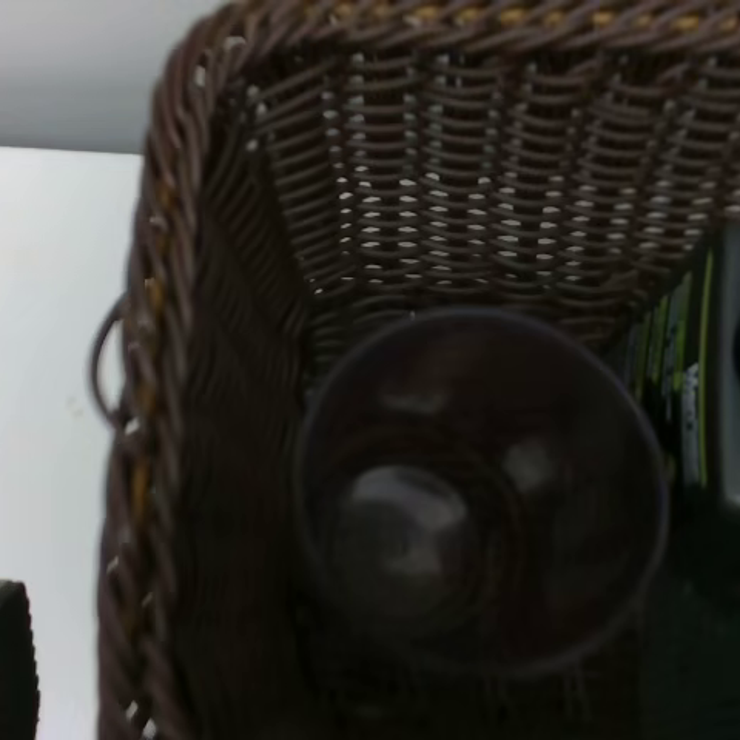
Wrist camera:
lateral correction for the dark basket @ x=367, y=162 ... right
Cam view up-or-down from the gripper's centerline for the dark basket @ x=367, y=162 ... up
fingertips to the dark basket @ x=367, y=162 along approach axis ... 152 millimeters
